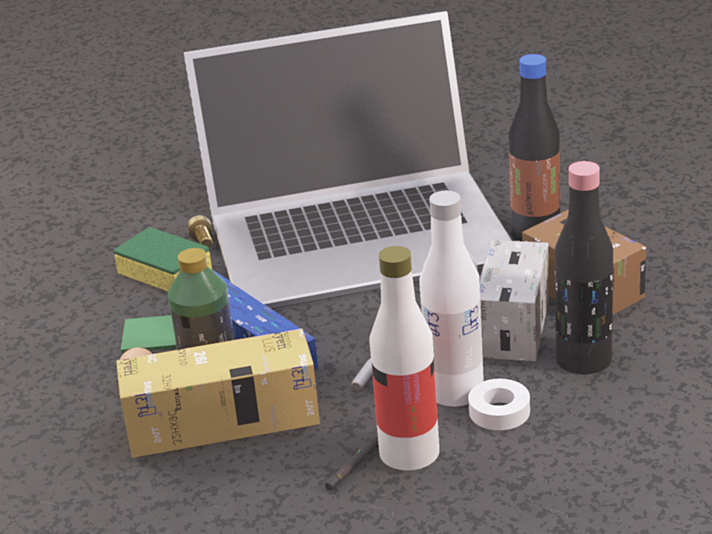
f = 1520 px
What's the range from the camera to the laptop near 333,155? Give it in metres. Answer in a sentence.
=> I'd estimate 1.96 metres.
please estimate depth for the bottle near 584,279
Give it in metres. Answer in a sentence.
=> That's 1.55 metres.
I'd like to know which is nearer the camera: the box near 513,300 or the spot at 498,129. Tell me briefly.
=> The box near 513,300, it seems.
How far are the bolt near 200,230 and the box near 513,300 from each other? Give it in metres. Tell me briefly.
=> 0.47 metres or so.
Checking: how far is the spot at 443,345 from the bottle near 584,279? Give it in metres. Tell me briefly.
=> Roughly 0.16 metres.
